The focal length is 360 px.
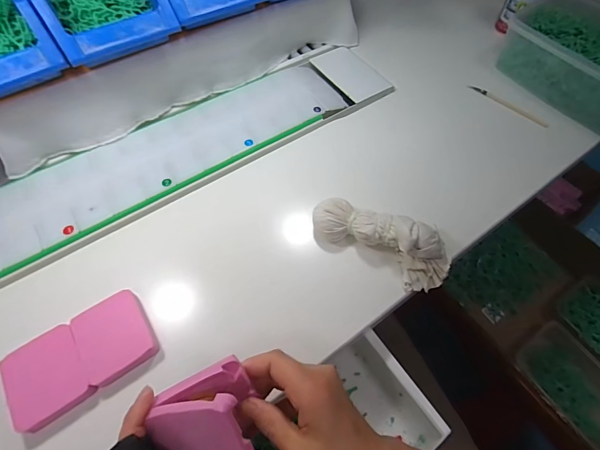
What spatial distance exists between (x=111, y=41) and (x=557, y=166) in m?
0.62

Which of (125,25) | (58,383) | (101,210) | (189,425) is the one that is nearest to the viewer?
(189,425)

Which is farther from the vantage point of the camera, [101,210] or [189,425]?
[101,210]

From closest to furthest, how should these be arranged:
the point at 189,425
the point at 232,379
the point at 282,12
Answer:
the point at 189,425 < the point at 232,379 < the point at 282,12

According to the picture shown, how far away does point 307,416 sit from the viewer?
0.892 feet

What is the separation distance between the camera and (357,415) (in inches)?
11.46

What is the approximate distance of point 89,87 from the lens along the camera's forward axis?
0.45m

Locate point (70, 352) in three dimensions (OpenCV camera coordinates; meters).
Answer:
(-0.207, 0.113, 0.359)

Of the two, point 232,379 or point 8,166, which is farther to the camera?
point 8,166

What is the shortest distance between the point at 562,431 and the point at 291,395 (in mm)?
451

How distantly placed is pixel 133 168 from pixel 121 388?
0.809 ft

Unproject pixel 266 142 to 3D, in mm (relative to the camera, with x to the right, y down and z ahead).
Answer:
(-44, -114, 488)

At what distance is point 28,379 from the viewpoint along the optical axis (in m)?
0.35

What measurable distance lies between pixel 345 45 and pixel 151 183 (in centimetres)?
39.5

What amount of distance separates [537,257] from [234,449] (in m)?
0.67

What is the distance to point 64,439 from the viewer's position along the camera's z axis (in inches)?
13.64

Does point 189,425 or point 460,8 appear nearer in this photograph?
point 189,425

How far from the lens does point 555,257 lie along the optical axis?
26.13 inches

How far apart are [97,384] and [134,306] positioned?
70mm

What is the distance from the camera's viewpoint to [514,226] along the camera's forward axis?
2.278 ft

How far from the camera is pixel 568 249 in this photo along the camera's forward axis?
25.15 inches

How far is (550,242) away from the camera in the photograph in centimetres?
66.1

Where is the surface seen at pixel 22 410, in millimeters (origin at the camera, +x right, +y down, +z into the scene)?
(-230, 152, 338)
